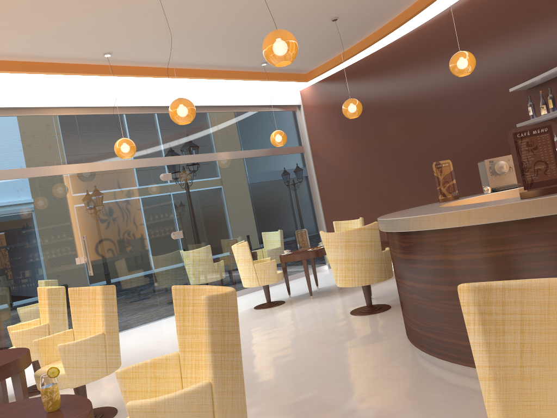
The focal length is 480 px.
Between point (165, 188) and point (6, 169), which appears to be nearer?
point (6, 169)

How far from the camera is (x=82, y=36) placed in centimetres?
613

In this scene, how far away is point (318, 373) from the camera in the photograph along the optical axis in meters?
3.82

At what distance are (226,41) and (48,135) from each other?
9.75ft

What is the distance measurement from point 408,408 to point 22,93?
6610 mm

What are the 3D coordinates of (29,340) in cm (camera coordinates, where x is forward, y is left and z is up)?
(469, 242, -128)

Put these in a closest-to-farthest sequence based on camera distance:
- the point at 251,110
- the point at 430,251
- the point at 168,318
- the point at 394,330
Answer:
1. the point at 430,251
2. the point at 394,330
3. the point at 168,318
4. the point at 251,110

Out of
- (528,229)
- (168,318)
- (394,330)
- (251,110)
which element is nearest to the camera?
(528,229)

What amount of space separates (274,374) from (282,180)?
6025 mm

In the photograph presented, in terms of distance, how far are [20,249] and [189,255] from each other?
2567 millimetres

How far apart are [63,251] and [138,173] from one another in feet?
5.53

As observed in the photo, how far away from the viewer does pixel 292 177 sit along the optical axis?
32.3 feet

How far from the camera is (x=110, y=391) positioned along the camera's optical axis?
14.5 feet

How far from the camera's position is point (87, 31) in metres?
6.03

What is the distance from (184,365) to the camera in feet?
8.21

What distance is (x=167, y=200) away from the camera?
8116 mm

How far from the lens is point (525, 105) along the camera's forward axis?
20.0 ft

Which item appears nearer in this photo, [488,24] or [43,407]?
[43,407]

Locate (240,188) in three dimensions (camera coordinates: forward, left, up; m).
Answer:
(9.04, 0.72, 0.39)

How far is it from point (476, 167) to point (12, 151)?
665cm

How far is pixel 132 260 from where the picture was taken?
25.0ft

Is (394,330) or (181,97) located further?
(181,97)

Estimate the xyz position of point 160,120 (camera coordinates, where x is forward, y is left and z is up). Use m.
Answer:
(8.23, 2.01, 1.52)
